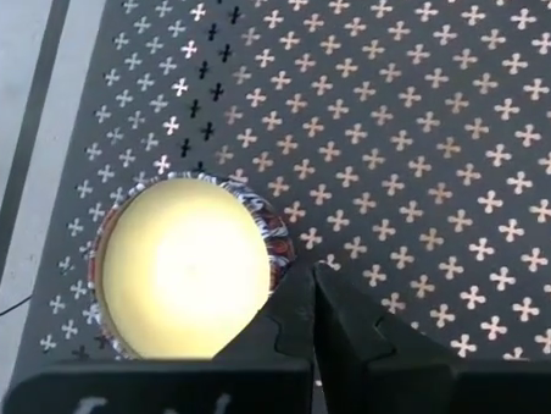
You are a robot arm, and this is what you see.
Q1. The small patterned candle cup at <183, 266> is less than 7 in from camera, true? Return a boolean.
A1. True

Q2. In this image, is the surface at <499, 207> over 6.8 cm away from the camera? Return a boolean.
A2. True

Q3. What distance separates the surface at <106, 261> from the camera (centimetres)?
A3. 13.7 cm.

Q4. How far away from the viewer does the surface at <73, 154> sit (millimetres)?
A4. 165 mm.

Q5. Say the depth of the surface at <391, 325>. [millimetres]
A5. 68 mm.

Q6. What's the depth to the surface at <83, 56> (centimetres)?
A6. 135.7 cm.

